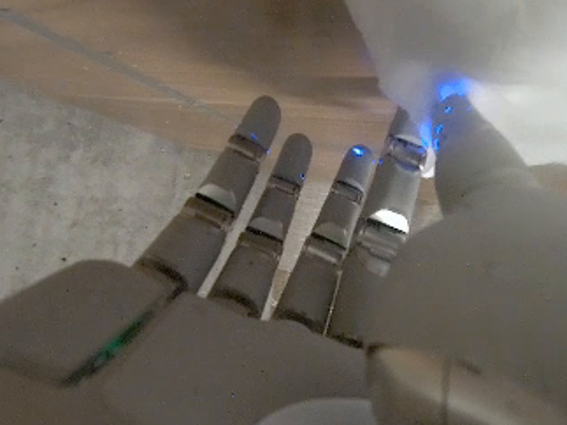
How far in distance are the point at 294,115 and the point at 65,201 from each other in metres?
0.32

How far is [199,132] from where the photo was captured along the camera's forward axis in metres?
0.41

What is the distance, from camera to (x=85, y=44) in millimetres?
208

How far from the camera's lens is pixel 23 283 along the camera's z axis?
43.5cm

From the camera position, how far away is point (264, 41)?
14.6cm

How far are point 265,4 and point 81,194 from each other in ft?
1.34

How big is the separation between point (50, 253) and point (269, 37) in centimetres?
40.3

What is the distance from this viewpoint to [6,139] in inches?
15.88

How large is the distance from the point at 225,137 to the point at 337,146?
13.4 cm

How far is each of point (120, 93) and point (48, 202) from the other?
0.19m

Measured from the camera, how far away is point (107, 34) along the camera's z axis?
18.2cm

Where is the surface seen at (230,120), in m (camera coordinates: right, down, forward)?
(-0.038, -0.064, 0.304)

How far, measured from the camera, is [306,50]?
0.471ft

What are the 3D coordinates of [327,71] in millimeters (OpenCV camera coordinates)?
(18, -52, 158)

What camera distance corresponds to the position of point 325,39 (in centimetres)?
13.1

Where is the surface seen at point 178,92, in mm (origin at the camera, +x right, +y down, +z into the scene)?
(-64, -69, 256)

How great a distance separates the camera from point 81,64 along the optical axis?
250 millimetres
